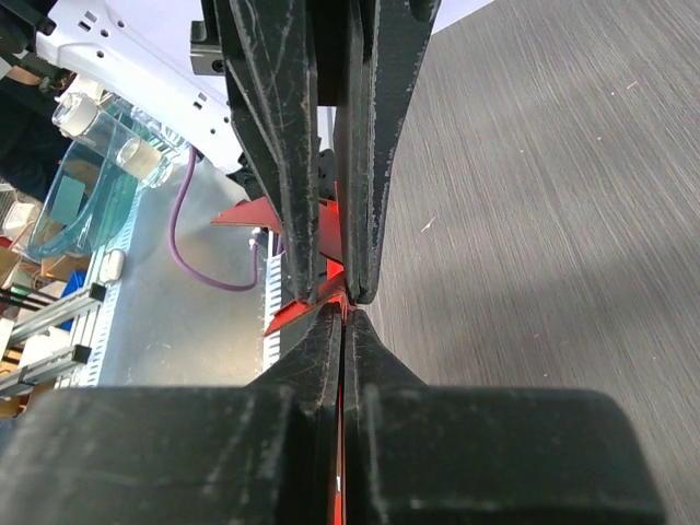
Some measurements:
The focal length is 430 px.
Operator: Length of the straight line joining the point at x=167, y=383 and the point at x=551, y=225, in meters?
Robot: Roughly 0.517 meters
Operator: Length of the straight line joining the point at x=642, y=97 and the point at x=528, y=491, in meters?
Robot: Roughly 0.499 meters
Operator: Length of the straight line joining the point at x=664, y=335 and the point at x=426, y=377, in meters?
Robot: Roughly 0.195 meters
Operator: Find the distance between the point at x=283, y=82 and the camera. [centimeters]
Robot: Roughly 10.0 centimeters
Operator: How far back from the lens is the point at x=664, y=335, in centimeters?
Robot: Roughly 32.3 centimeters
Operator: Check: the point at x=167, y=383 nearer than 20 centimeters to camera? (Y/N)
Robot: N
